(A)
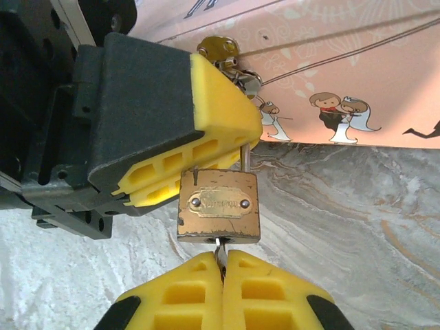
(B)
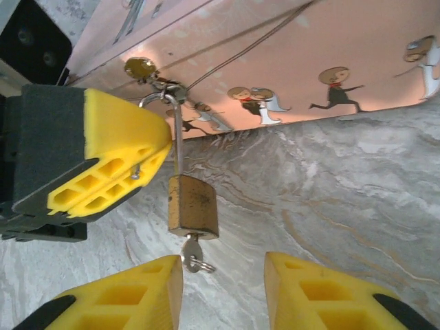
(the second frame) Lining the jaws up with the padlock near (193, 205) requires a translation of 13mm left and 5mm up.
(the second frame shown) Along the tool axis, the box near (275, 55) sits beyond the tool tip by 52mm.
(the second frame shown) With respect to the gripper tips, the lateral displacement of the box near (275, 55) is 22mm right.
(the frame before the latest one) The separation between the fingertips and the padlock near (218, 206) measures 22mm.
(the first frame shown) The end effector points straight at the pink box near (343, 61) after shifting 44mm right and 64mm up.
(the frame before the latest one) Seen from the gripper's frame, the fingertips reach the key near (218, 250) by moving 2mm left, 9mm up and 1mm back.
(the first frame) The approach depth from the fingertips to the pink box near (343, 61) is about 35mm.
